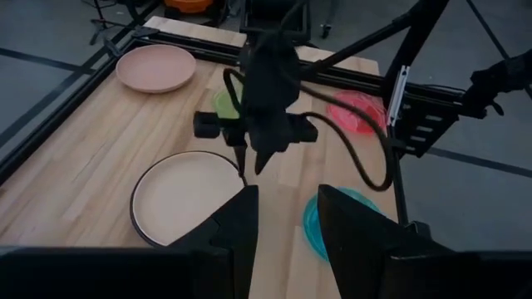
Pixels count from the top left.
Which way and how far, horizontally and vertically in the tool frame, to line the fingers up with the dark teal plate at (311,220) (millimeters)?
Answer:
69 millimeters to the right and 234 millimeters down
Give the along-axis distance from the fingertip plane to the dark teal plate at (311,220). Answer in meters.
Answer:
approx. 0.329 meters
